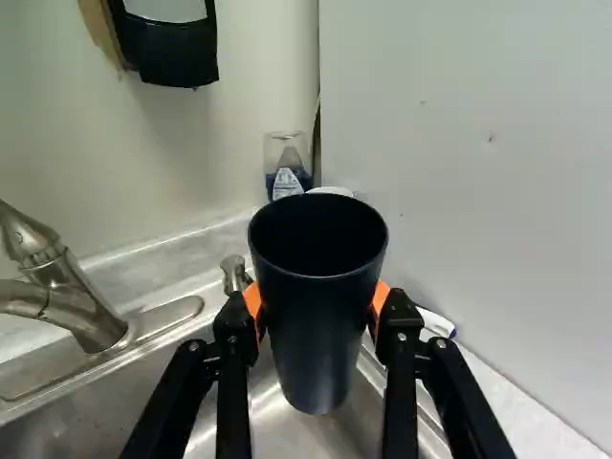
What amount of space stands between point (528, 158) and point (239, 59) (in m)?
0.404

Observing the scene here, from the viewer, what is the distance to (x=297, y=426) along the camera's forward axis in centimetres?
40.6

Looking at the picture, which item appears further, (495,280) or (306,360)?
(495,280)

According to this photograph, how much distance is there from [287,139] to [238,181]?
129 mm

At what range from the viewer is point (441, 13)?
0.701 feet

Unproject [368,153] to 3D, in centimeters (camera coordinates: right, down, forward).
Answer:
(8.2, -12.9, 34.8)

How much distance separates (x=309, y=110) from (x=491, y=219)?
0.378 m

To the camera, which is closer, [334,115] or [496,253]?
[496,253]

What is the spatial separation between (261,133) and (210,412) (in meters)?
0.516

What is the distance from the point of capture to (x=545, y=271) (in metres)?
0.212

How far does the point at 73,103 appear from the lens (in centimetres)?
27.6

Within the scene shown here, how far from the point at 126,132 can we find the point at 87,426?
41.2cm

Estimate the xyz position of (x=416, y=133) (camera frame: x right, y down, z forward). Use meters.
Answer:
(0.123, -0.127, 0.276)

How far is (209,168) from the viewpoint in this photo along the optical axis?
40.5 cm

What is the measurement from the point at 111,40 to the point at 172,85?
4.53 inches

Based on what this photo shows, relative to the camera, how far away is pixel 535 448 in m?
0.218

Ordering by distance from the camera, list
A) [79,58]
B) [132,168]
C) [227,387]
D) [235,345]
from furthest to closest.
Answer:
[132,168] → [79,58] → [235,345] → [227,387]

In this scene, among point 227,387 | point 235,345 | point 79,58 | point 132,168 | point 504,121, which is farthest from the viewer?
point 132,168

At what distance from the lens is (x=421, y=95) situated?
10.07 inches

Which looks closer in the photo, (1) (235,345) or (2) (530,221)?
(1) (235,345)

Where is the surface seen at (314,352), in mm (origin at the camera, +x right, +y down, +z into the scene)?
(0, 63, 127)

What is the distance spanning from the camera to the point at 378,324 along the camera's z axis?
0.443 ft

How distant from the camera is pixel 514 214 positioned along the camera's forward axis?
0.719ft
